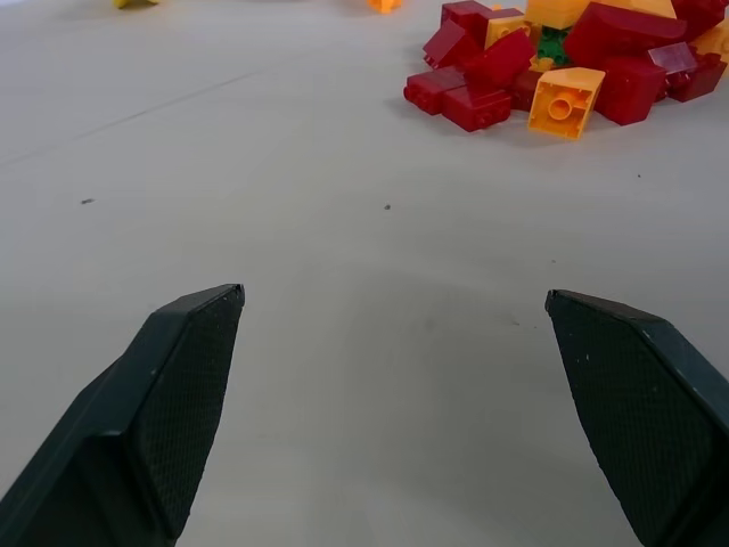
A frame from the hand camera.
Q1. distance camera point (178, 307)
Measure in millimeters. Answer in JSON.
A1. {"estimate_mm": 80}

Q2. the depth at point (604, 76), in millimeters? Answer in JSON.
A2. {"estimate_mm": 263}

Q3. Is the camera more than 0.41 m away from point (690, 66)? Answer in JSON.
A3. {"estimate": false}

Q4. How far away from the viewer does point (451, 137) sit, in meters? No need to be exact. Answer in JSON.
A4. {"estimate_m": 0.27}

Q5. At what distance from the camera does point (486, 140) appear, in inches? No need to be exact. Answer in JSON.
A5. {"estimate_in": 10}

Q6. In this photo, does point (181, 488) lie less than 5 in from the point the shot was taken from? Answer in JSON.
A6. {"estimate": true}

